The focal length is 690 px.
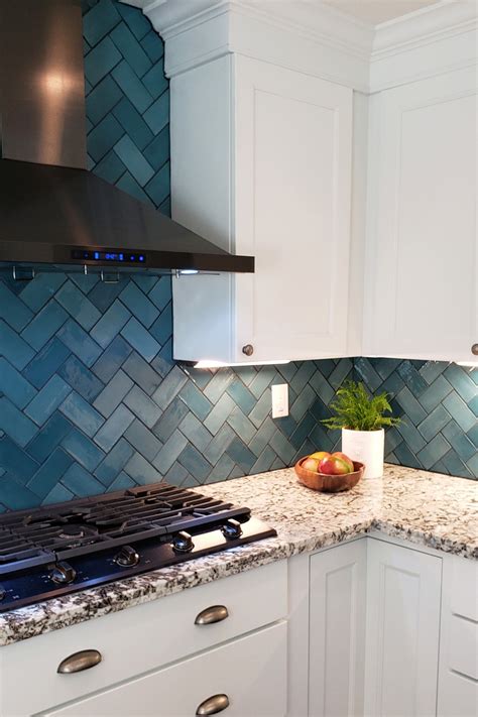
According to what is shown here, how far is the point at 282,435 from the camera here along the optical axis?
8.38 feet

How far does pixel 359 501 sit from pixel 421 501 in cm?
19

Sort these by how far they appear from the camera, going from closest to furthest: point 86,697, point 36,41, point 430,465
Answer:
point 86,697
point 36,41
point 430,465

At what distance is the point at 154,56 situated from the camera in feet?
7.06

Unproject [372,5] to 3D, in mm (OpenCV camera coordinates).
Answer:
(392, -1036, 2039)

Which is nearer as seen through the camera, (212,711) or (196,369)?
(212,711)

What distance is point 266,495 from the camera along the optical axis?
219 cm

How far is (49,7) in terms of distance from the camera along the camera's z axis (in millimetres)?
1742

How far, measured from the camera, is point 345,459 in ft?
7.45

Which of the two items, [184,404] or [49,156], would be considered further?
[184,404]

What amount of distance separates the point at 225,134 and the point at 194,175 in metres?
0.18

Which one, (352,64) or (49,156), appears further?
(352,64)

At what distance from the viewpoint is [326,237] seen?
222 cm

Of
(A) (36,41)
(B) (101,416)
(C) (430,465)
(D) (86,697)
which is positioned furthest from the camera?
(C) (430,465)

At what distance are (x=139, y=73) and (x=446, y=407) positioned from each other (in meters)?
1.50

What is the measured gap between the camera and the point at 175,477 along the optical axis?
226cm

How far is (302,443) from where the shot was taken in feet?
8.59

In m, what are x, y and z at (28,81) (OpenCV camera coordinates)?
(-0.52, -0.69, 1.72)

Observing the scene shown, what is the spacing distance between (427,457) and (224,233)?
1.14 meters

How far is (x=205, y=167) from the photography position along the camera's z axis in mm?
2064

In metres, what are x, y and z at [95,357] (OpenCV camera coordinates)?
(-0.43, 0.00, 2.05)

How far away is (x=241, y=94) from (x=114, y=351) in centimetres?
83

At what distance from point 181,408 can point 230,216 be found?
2.15ft
